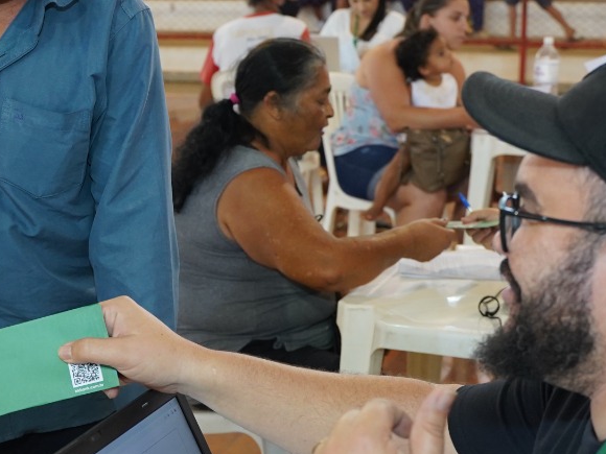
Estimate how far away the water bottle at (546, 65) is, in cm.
562.9
